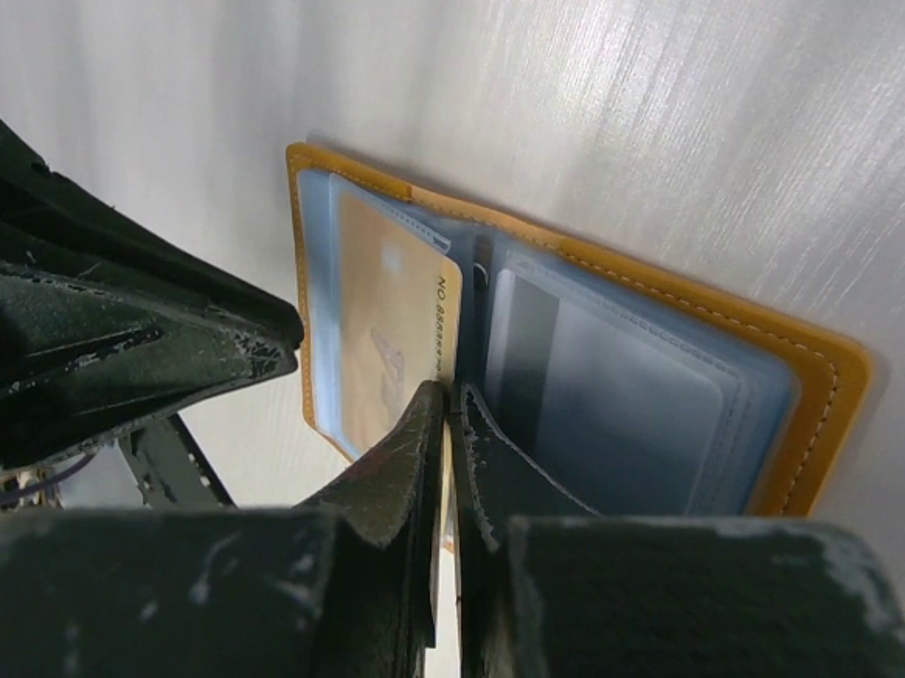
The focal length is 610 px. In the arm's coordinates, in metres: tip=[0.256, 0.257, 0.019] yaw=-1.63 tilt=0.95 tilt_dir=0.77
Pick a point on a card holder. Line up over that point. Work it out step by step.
Card holder: pixel (671, 397)
Where the gripper would land: (476, 383)
Error right in the image ≈ 0.058 m
Error up in the image ≈ 0.019 m (as if seen from straight overhead; perspective puts the point's pixel below the landing spot)
Image right, in the arm's axes = (cos(yaw), sin(yaw)) = (cos(-1.63), sin(-1.63)) = (-0.059, -0.998)
Image up, in the arm's axes = (-sin(yaw), cos(yaw)) = (0.998, -0.059)
Move = error right * image right + error up * image up = 0.058 * (-0.059, -0.998) + 0.019 * (0.998, -0.059) = (0.016, -0.059) m
Goal = tip + move = (0.256, 0.257) + (0.016, -0.059) = (0.272, 0.198) m
Length of the move = sqrt(0.016^2 + (-0.059)^2) = 0.061 m
Lined up already (within 0.02 m)? 0.061 >= 0.02, so no
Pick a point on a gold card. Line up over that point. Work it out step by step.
Gold card: pixel (398, 283)
Where the gripper would land: (476, 383)
Error right in the image ≈ -0.013 m
Error up in the image ≈ 0.026 m
Image right, in the arm's axes = (cos(yaw), sin(yaw)) = (cos(-1.63), sin(-1.63)) = (-0.059, -0.998)
Image up, in the arm's axes = (-sin(yaw), cos(yaw)) = (0.998, -0.059)
Move = error right * image right + error up * image up = -0.013 * (-0.059, -0.998) + 0.026 * (0.998, -0.059) = (0.027, 0.011) m
Goal = tip + move = (0.256, 0.257) + (0.027, 0.011) = (0.283, 0.268) m
Length of the move = sqrt(0.027^2 + 0.011^2) = 0.029 m
Lined up already (within 0.02 m)? 0.029 >= 0.02, so no
